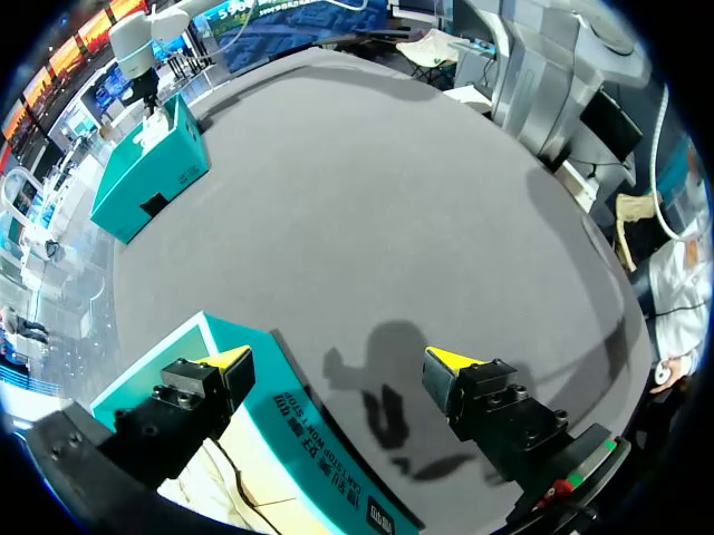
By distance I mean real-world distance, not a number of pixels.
How long would a straight line from the spot at pixel 505,110 to the spot at pixel 502,311 be? 767 millimetres
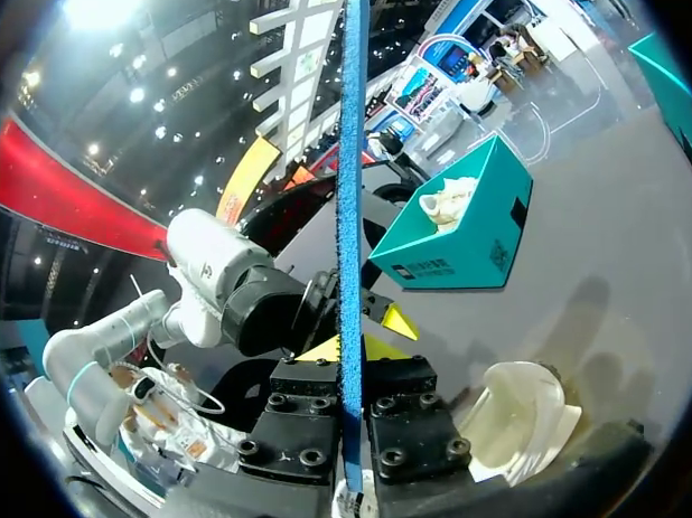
How long would a straight line from the spot at pixel 273,188 to the spot at pixel 546,286 be? 6815 millimetres
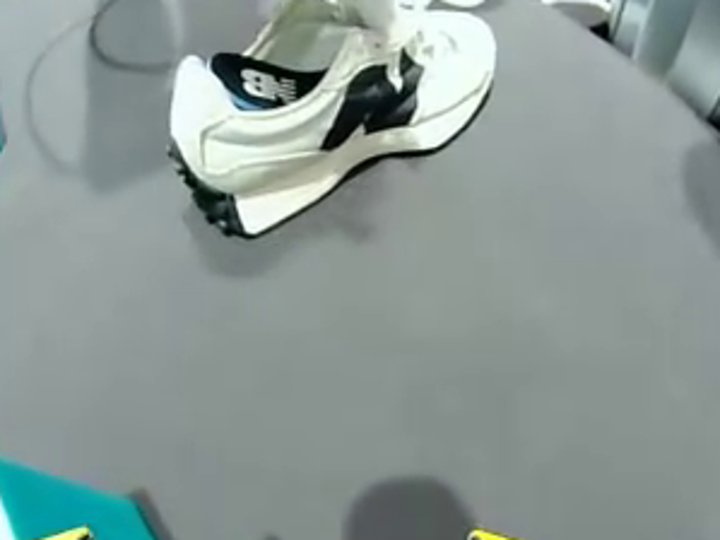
How long would a straight line from the spot at pixel 97,208 to the spot at pixel 675,126 be? 535 millimetres
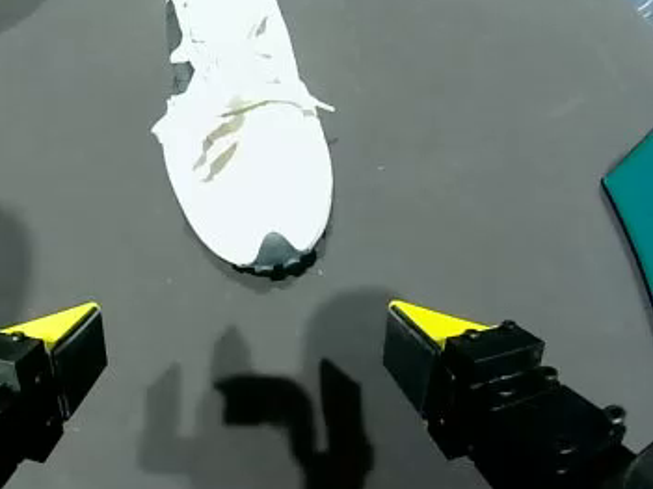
How long would a straight line from the spot at pixel 363,367 to the spot at pixel 159,227 be? 165 millimetres
